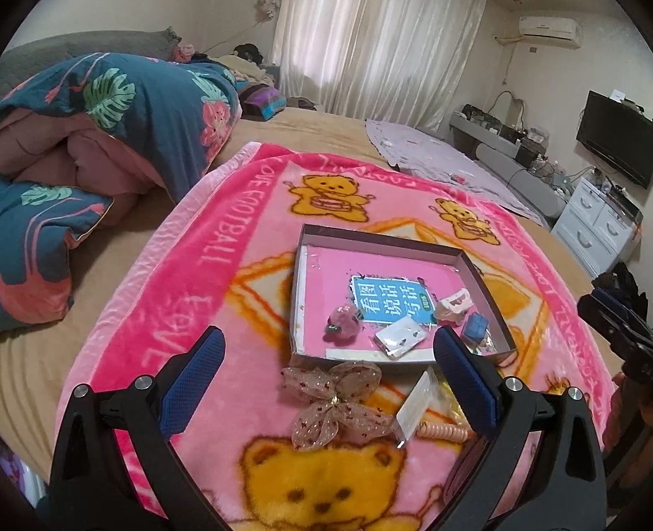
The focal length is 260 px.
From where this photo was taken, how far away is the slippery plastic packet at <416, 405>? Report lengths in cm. Close to 21.5 centimetres.
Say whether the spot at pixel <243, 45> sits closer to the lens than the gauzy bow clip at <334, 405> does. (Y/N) N
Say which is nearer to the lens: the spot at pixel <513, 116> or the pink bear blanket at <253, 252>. Should be the pink bear blanket at <253, 252>.
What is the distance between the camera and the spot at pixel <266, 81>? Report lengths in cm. Roughly 177.1 centimetres from the viewpoint.
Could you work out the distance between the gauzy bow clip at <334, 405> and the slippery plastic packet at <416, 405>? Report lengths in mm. It comes to 80 millimetres.
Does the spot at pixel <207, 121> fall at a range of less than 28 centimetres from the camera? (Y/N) N
